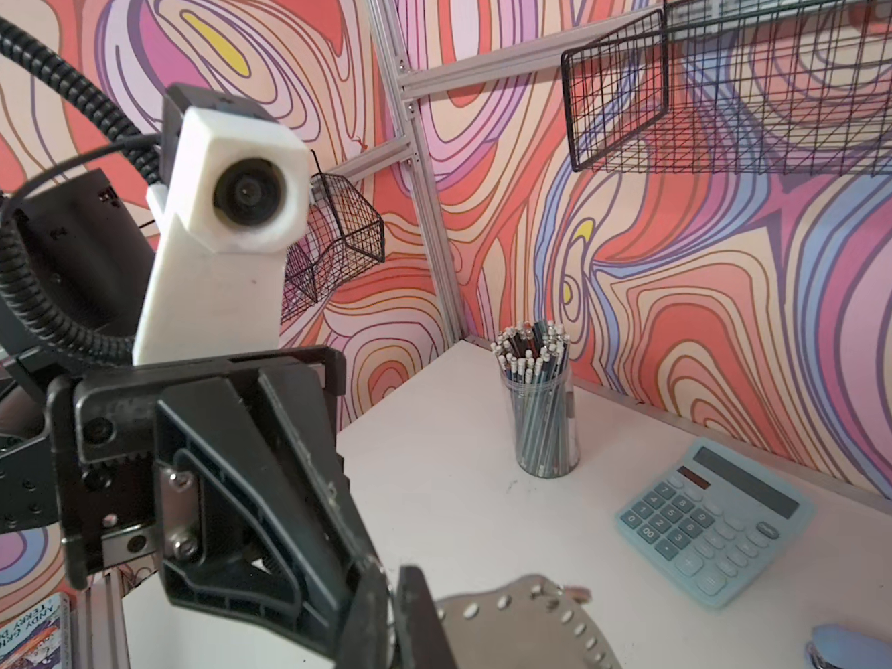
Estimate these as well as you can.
* **the book cover at (24, 653)-the calculator at (720, 514) closer to camera:** The calculator.
* **breadth of the calculator at (720, 514):** 0.157 meters.
* **point-to-point distance the book cover at (24, 653)–the calculator at (720, 514):** 0.859 meters.
